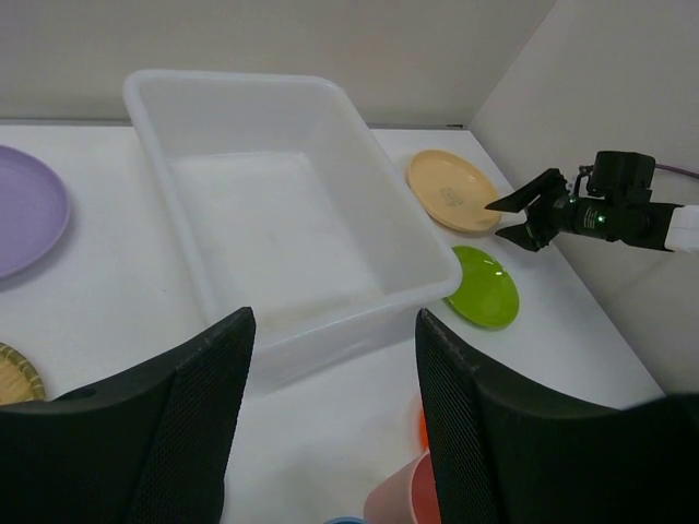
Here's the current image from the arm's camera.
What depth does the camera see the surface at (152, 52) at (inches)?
22.9in
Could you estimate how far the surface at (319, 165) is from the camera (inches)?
27.7in
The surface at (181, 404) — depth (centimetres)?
8.5cm
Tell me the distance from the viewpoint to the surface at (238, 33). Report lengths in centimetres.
60.8cm
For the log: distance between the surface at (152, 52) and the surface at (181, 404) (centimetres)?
63.5cm
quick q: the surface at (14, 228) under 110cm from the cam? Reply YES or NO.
YES
